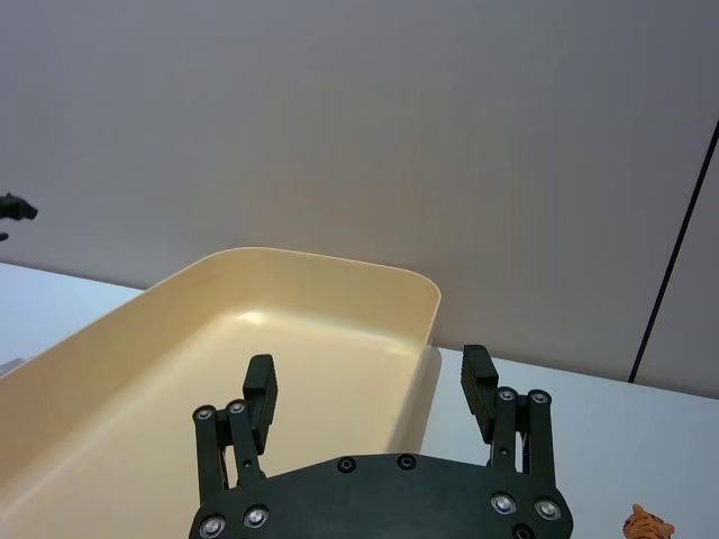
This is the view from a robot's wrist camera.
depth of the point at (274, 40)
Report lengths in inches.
roughly 15.1 in
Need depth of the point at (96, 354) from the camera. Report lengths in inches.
roughly 13.9 in
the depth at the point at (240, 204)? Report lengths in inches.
roughly 18.4 in
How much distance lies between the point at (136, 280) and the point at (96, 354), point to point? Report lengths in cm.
roughly 21.7 cm
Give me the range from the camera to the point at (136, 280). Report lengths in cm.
roughly 55.1 cm
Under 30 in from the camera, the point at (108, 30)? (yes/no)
yes
